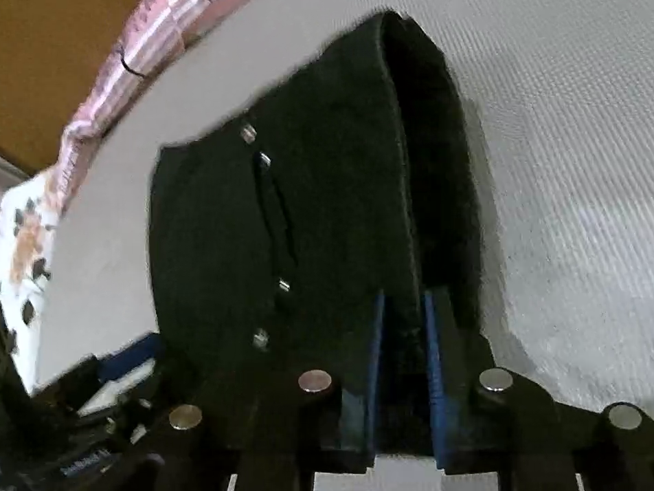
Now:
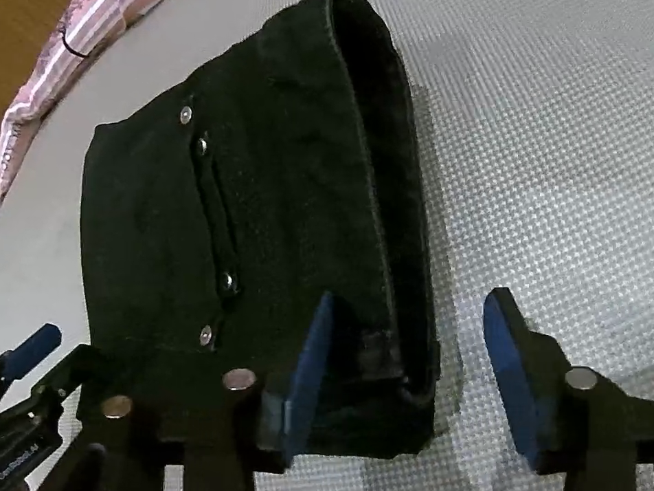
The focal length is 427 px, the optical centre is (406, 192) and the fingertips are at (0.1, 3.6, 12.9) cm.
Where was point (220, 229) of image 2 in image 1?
[280, 241]
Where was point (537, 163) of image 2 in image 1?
[586, 179]
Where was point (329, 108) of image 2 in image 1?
[378, 127]
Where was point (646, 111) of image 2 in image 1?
out of view
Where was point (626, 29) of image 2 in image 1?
out of view
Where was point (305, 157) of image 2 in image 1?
[357, 173]
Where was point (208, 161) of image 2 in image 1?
[269, 177]
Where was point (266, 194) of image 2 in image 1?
[323, 208]
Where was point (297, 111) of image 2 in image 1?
[350, 130]
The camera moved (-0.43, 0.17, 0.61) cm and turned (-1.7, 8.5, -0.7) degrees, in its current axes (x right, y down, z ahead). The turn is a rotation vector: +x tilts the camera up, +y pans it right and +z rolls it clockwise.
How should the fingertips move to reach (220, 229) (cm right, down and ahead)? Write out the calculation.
Match in image 1: (280, 241)
Lens distortion: too large to triangulate
Estimated depth ~ 17.3 cm
Right of the camera ~ -8.1 cm
Down from the camera ~ 1.6 cm
From the fingertips = (right, down, depth) - fingertips = (-8.1, 1.6, 17.3) - (0.1, 3.6, 12.9) = (-8.2, -2.0, 4.4) cm
Between the fingers? no
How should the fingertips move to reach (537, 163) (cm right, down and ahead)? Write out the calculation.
Match in image 1: (586, 179)
Lens distortion: too large to triangulate
Estimated depth ~ 16.8 cm
Right of the camera ~ 5.3 cm
Down from the camera ~ -1.2 cm
From the fingertips = (right, down, depth) - fingertips = (5.3, -1.2, 16.8) - (0.1, 3.6, 12.9) = (5.2, -4.8, 3.9) cm
Between the fingers? no
